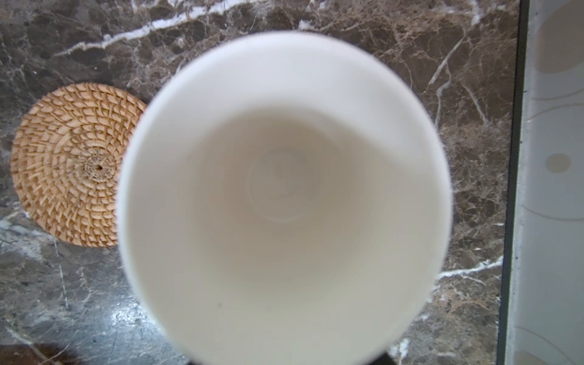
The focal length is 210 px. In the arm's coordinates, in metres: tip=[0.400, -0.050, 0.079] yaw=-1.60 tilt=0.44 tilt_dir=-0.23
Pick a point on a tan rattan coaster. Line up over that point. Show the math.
Tan rattan coaster: at (74, 132)
Going straight down, the gripper lands at: (284, 246)
Error right in the image ≈ -0.145 m
Error up in the image ≈ 0.080 m
Image right, in the arm's axes = (cos(yaw), sin(yaw)) = (cos(-1.60), sin(-1.60)) = (-0.029, -1.000)
Image up, in the arm's axes = (-sin(yaw), cos(yaw)) = (1.000, -0.029)
Move = error right · image right + error up · image up = -0.145 · (-0.029, -1.000) + 0.080 · (1.000, -0.029) = (0.084, 0.143) m
Goal = tip + move = (0.400, -0.050) + (0.084, 0.143) = (0.484, 0.093) m
Distance to move = √(0.084² + 0.143²) = 0.166 m
Lined up before the move (within 0.02 m)? 0.166 ≥ 0.02, so no
